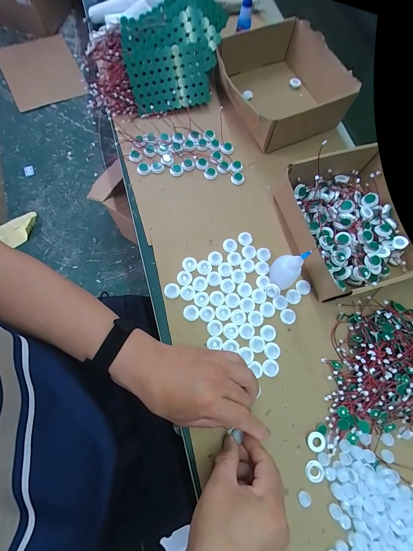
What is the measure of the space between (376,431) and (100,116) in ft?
5.605

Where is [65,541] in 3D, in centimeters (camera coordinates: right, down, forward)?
(-13.1, 24.6, 22.1)

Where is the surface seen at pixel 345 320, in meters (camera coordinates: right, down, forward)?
(0.212, 0.068, 0.363)

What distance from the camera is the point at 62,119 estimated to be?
1347 millimetres

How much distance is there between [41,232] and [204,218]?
109.4 centimetres

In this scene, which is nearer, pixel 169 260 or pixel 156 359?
pixel 156 359

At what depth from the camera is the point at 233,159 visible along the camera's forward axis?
436mm

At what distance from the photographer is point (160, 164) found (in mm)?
418

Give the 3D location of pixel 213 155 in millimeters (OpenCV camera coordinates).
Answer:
(13, -217, 431)

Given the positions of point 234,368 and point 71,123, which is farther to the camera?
point 71,123

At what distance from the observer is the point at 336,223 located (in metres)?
0.368

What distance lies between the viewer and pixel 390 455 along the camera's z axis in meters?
0.313

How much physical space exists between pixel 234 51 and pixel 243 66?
0.046 meters

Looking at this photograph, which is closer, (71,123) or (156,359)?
(156,359)

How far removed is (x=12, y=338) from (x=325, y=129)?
0.585m

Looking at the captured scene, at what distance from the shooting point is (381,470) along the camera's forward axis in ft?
0.983

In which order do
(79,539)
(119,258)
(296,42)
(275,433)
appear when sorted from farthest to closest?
(119,258) → (296,42) → (275,433) → (79,539)

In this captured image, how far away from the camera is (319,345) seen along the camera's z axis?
35.1cm

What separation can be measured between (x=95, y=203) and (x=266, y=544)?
4.303ft

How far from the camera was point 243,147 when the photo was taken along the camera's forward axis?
450 millimetres

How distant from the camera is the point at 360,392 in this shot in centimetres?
31.6

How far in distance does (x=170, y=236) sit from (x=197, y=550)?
0.356 metres

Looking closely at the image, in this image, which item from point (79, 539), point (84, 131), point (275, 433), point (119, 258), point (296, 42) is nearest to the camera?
point (79, 539)
